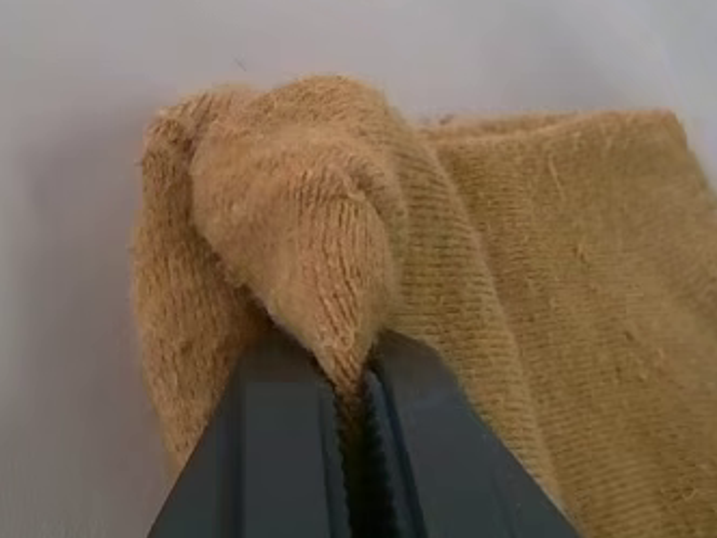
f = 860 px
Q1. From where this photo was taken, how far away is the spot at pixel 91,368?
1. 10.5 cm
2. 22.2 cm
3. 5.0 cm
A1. 1

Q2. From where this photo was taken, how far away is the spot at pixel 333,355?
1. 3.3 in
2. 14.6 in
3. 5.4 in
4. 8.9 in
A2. 1

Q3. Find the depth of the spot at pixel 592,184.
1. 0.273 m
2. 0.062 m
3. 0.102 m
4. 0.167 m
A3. 4

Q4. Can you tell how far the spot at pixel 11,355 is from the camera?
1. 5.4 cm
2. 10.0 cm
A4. 2

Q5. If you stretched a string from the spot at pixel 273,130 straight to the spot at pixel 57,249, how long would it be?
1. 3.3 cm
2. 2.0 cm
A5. 1

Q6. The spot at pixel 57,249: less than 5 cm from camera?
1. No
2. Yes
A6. 1

